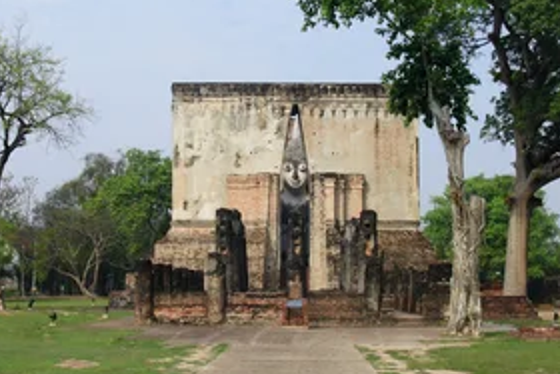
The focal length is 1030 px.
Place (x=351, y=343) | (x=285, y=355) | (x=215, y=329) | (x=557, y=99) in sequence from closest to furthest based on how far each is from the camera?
(x=285, y=355)
(x=351, y=343)
(x=215, y=329)
(x=557, y=99)

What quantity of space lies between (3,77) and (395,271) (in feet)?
54.2

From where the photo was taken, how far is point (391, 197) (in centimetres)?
3964

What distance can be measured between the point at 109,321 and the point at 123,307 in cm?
713

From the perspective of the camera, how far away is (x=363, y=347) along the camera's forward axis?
60.6ft

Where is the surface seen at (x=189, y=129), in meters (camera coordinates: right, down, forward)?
(-3.57, -2.28, 40.37)

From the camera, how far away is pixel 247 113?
4034cm

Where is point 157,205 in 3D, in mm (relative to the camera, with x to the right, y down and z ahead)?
(-7289, 1066, 61089)

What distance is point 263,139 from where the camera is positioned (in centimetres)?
4003

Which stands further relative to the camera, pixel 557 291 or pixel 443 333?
pixel 557 291

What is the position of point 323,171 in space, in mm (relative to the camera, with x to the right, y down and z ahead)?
(1665, -619, 39695)

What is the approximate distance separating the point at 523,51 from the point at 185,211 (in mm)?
15042

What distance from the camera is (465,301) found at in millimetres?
21164

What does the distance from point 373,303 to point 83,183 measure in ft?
167

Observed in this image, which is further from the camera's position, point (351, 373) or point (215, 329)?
point (215, 329)

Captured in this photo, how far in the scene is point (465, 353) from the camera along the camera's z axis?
16.9m

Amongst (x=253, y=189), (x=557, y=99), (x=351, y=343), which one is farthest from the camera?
(x=253, y=189)

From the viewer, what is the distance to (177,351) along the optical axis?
17.4 metres

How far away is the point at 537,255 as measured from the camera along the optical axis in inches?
2487

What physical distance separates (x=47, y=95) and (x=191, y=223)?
7258 millimetres

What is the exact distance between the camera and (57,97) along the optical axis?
38052 mm

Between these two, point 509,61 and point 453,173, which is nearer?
point 453,173

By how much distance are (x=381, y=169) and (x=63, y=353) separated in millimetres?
24377
